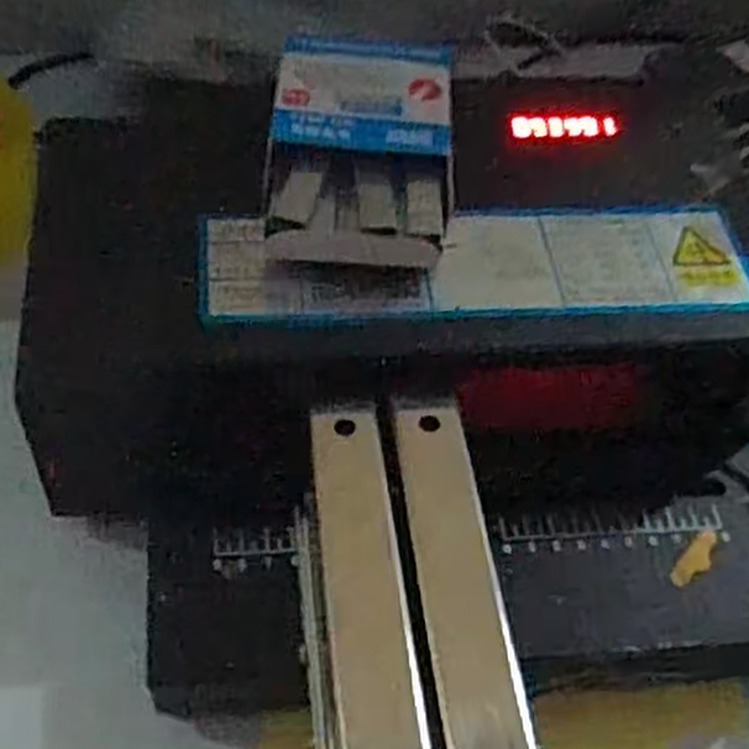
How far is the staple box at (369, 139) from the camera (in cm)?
37.4
